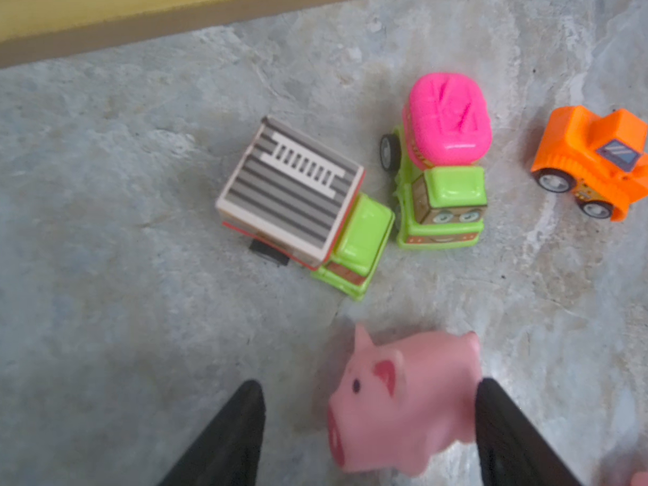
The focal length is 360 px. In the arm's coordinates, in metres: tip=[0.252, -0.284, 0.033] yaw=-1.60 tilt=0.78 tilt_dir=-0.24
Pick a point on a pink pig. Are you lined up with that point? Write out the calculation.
Pink pig: at (402, 402)
Spot straight below the gripper: (365, 399)
Gap right in the picture ≈ 0.008 m
Gap up in the picture ≈ 0.000 m
Picture right, in the arm's axes = (cos(yaw), sin(yaw)) = (cos(-1.60), sin(-1.60)) = (-0.029, -1.000)
Picture up, in the arm's axes = (-sin(yaw), cos(yaw)) = (1.000, -0.029)
Move = gap right × picture right + gap up × picture up = 0.008 × (-0.029, -1.000) + 0.000 × (1.000, -0.029) = (0.000, -0.008) m
New position = tip + move = (0.252, -0.284) + (0.000, -0.008) = (0.252, -0.292) m
Distance to move = √(0.000² + (-0.008)²) = 0.008 m
Lined up (within 0.02 m)? 0.008 < 0.02, so yes
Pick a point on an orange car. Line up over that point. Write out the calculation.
Orange car: at (595, 159)
Spot straight below the gripper: (365, 399)
Gap right in the picture ≈ 0.087 m
Gap up in the picture ≈ 0.071 m
Picture right, in the arm's axes = (cos(yaw), sin(yaw)) = (cos(-1.60), sin(-1.60)) = (-0.029, -1.000)
Picture up, in the arm's axes = (-sin(yaw), cos(yaw)) = (1.000, -0.029)
Move = gap right × picture right + gap up × picture up = 0.087 × (-0.029, -1.000) + 0.071 × (1.000, -0.029) = (0.068, -0.089) m
New position = tip + move = (0.252, -0.284) + (0.068, -0.089) = (0.320, -0.373) m
Distance to move = √(0.068² + (-0.089)²) = 0.112 m
Lined up to begin with (within 0.02 m)? 0.112 ≥ 0.02, so no
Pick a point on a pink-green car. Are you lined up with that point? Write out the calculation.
Pink-green car: at (443, 164)
Spot straight below the gripper: (365, 399)
Gap right in the picture ≈ 0.022 m
Gap up in the picture ≈ 0.060 m
Picture right, in the arm's axes = (cos(yaw), sin(yaw)) = (cos(-1.60), sin(-1.60)) = (-0.029, -1.000)
Picture up, in the arm's axes = (-sin(yaw), cos(yaw)) = (1.000, -0.029)
Move = gap right × picture right + gap up × picture up = 0.022 × (-0.029, -1.000) + 0.060 × (1.000, -0.029) = (0.059, -0.024) m
New position = tip + move = (0.252, -0.284) + (0.059, -0.024) = (0.311, -0.308) m
Distance to move = √(0.059² + (-0.024)²) = 0.064 m
Lined up (within 0.02 m)? 0.064 ≥ 0.02, so no
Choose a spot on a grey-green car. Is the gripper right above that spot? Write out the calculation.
Grey-green car: at (302, 203)
Spot straight below the gripper: (365, 399)
Gap right in the picture ≈ -0.019 m
Gap up in the picture ≈ 0.044 m
Picture right, in the arm's axes = (cos(yaw), sin(yaw)) = (cos(-1.60), sin(-1.60)) = (-0.029, -1.000)
Picture up, in the arm's axes = (-sin(yaw), cos(yaw)) = (1.000, -0.029)
Move = gap right × picture right + gap up × picture up = -0.019 × (-0.029, -1.000) + 0.044 × (1.000, -0.029) = (0.045, 0.018) m
New position = tip + move = (0.252, -0.284) + (0.045, 0.018) = (0.297, -0.266) m
Distance to move = √(0.045² + 0.018²) = 0.048 m
Lined up (within 0.02 m)? 0.048 ≥ 0.02, so no
